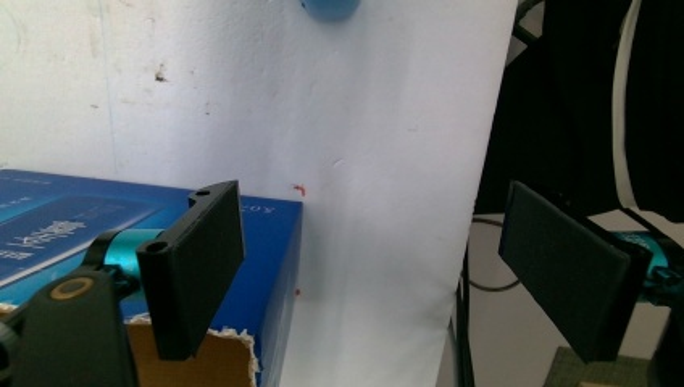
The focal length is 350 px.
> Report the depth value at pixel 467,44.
25.6 cm.
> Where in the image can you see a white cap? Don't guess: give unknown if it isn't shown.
unknown
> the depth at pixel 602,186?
38.0 cm.
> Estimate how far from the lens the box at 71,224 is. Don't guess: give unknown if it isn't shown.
19.8 cm.
